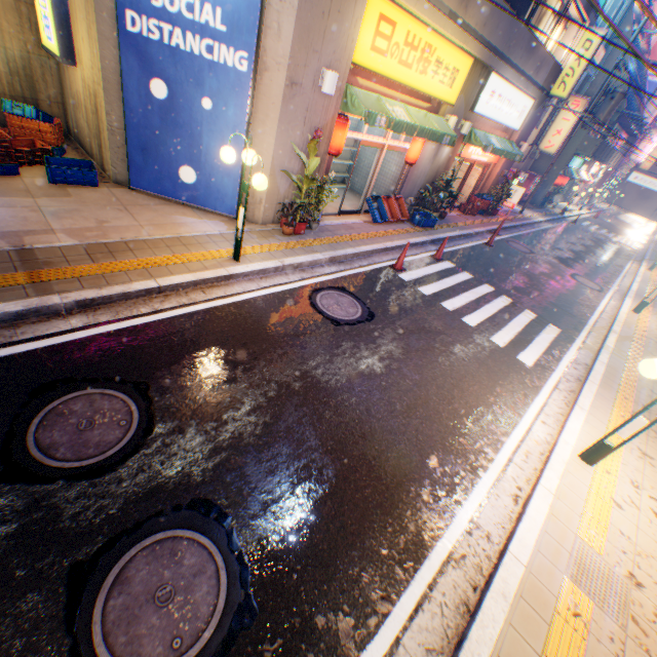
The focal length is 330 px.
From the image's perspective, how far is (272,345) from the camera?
5730 mm

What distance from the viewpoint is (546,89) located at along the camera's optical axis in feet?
50.5

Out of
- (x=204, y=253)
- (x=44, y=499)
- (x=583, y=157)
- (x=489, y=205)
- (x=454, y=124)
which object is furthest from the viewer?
(x=583, y=157)

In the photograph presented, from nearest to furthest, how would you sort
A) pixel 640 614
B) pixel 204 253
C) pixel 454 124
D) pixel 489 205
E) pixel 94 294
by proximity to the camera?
pixel 640 614 < pixel 94 294 < pixel 204 253 < pixel 454 124 < pixel 489 205

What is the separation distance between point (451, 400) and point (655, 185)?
74.5m

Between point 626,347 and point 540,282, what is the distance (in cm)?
388

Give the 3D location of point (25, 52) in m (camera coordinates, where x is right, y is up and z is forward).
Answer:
(-7.75, 7.04, 8.39)

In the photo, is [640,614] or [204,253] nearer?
[640,614]

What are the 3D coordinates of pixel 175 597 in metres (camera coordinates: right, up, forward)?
(-1.35, -2.38, 2.90)

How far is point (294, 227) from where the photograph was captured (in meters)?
8.41

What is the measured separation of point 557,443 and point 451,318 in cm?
365

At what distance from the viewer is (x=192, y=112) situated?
7172 mm

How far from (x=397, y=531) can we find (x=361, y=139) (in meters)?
10.1

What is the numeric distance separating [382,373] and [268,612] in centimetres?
380

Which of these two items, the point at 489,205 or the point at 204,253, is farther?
the point at 489,205

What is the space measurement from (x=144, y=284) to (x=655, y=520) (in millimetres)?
8824

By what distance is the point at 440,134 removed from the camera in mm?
10656

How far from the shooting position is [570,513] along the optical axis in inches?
178

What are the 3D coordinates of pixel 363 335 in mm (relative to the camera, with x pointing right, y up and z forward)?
(726, -137, 6734)

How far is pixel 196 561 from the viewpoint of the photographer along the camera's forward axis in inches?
123

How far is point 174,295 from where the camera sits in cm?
598

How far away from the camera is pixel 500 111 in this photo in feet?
45.9

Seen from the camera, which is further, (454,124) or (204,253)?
(454,124)
